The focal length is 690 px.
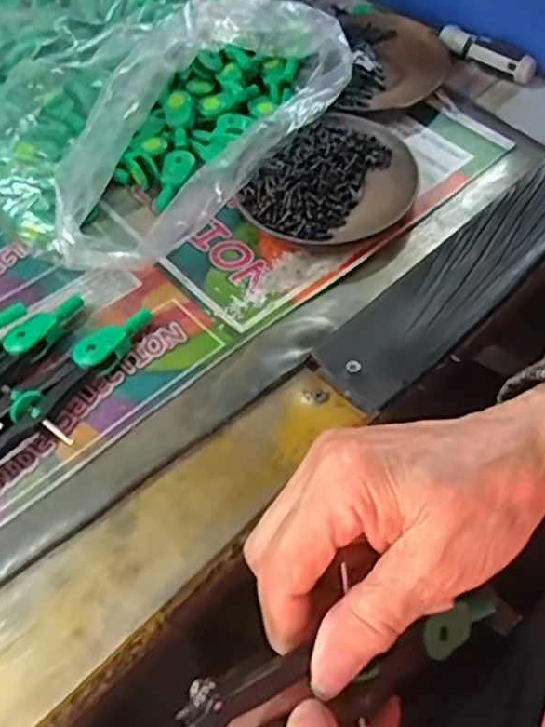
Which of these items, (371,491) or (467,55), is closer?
(371,491)

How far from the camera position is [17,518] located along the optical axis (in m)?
0.333

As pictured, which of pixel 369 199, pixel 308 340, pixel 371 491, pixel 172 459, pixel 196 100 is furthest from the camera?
pixel 196 100

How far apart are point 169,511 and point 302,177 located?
8.25 inches

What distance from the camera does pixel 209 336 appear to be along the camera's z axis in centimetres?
38.1

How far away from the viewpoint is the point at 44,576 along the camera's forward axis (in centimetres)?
31.6

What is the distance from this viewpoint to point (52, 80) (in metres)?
0.429

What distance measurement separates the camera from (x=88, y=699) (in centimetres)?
29.9

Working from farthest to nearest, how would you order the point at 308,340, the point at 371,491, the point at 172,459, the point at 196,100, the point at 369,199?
the point at 196,100, the point at 369,199, the point at 308,340, the point at 172,459, the point at 371,491

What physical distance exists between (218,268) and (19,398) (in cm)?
12.9

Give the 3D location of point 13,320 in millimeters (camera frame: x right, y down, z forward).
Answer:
(-136, -24, 384)

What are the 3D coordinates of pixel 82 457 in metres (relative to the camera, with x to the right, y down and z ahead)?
(-0.089, 0.044, 0.346)

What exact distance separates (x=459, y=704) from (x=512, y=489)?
11.77 inches

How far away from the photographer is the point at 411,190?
413 mm

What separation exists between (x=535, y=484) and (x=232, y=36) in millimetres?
393

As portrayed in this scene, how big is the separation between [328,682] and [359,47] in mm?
448

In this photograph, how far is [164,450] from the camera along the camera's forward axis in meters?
0.343

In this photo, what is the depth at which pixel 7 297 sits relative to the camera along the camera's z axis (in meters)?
0.411

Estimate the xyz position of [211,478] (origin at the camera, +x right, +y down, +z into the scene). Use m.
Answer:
(-0.027, 0.053, 0.335)

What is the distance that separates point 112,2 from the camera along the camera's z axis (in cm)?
50.6

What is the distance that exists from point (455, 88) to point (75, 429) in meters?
0.361

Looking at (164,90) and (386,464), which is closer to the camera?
(386,464)

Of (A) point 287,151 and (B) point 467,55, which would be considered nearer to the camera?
(A) point 287,151
